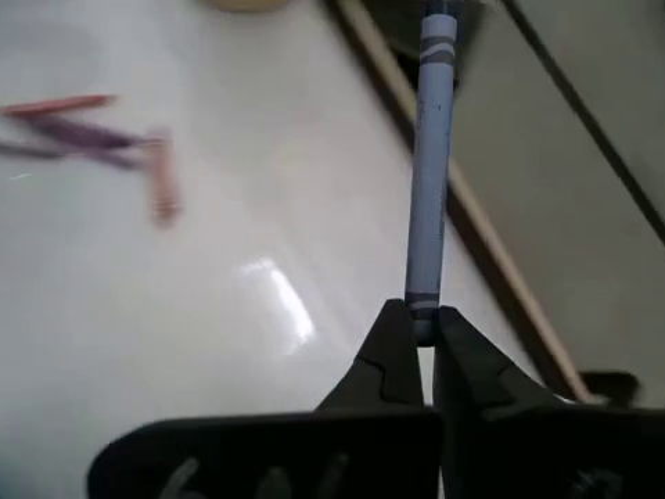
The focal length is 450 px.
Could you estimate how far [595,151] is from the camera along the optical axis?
169.0 centimetres

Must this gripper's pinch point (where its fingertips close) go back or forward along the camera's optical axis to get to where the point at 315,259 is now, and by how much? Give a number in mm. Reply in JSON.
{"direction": "forward", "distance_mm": 411}

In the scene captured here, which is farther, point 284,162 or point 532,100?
point 532,100

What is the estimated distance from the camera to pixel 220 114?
55.3 cm

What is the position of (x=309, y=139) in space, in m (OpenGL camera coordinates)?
(-0.027, 0.137, -0.565)

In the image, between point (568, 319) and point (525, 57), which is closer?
point (568, 319)

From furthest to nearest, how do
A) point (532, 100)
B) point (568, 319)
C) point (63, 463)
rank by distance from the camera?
point (532, 100) > point (568, 319) > point (63, 463)

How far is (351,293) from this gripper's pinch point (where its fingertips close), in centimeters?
40.8

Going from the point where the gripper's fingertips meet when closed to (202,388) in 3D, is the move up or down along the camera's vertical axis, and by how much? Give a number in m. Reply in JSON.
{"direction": "down", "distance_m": 0.120}

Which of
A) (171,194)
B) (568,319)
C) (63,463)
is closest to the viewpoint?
(63,463)

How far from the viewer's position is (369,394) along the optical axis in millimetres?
63

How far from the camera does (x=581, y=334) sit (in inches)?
54.68

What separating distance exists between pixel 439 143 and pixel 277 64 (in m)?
0.543

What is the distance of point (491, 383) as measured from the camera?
0.065 meters

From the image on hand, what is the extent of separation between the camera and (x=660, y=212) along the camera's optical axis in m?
1.636

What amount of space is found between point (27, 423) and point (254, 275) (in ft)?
0.783

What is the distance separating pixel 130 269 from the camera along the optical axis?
0.481 metres

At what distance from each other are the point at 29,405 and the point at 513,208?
1.459 metres

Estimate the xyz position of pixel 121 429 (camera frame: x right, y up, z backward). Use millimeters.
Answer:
(-195, -168, -435)

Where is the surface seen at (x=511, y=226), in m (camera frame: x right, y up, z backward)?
(0.626, 0.080, -1.499)

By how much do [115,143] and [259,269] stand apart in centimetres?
21.1

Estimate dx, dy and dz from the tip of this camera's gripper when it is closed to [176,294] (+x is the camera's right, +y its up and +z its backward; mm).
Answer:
(-181, -28, -373)

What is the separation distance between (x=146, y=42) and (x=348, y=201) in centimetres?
31.2

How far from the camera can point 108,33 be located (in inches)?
22.03

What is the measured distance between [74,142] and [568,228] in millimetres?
1530

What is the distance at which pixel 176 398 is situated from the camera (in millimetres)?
451
